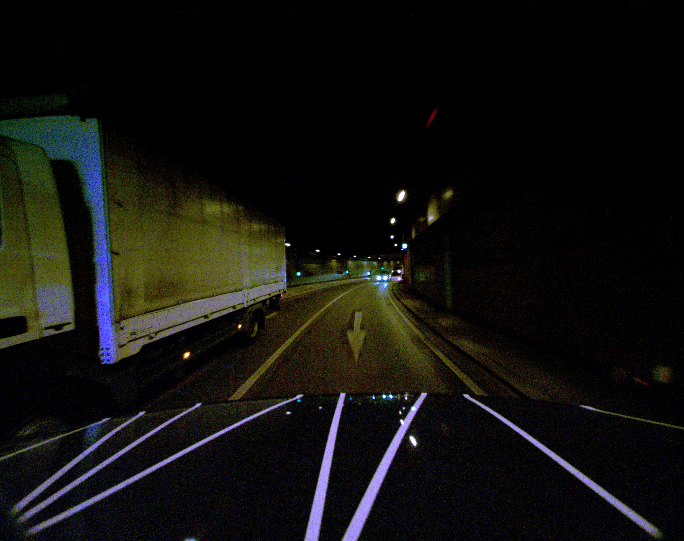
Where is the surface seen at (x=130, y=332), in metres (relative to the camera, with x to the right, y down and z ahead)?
(-1.98, 0.55, 2.23)

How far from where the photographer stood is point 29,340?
1.65 m

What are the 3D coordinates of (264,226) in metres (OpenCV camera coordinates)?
(-1.87, -1.11, 5.68)

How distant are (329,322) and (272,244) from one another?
3288 millimetres

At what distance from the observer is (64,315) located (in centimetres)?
185

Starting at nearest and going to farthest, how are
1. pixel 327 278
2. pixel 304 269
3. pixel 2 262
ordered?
pixel 2 262, pixel 304 269, pixel 327 278

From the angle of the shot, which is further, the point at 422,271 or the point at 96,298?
the point at 422,271

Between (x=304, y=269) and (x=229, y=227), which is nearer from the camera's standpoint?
(x=229, y=227)

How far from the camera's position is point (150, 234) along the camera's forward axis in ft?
8.16

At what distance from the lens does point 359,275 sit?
55.4 metres

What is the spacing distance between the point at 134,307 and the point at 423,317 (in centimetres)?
742

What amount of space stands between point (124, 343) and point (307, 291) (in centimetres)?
1788

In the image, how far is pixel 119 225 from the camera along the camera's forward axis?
218cm

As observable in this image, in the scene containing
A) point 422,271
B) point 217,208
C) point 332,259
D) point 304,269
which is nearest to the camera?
point 217,208

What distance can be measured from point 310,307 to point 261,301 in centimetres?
607

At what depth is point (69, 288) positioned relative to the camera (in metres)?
1.93

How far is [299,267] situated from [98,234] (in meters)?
28.4

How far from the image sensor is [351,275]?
50896 millimetres

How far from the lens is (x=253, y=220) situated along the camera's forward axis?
505cm

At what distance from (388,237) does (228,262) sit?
2181 cm

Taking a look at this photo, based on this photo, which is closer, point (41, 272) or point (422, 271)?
point (41, 272)

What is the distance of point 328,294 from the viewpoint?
57.5 feet

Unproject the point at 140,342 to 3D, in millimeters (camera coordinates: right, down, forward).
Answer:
(-1991, 679, 2354)
